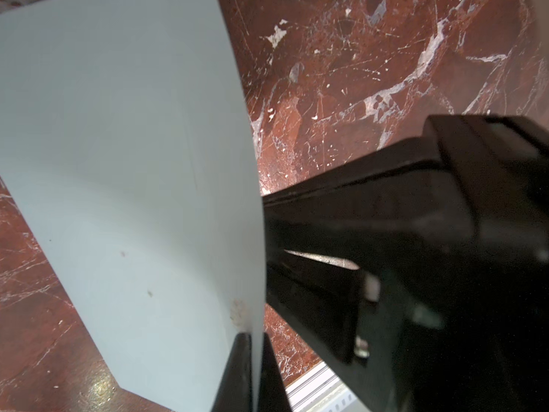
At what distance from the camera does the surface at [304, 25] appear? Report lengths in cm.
approx. 15.3 centimeters

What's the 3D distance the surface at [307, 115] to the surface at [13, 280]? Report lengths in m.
approx. 0.202 meters

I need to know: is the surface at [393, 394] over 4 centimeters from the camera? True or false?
true

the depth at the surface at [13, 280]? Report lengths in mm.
approx. 128 millimeters

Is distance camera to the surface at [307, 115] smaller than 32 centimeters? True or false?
true

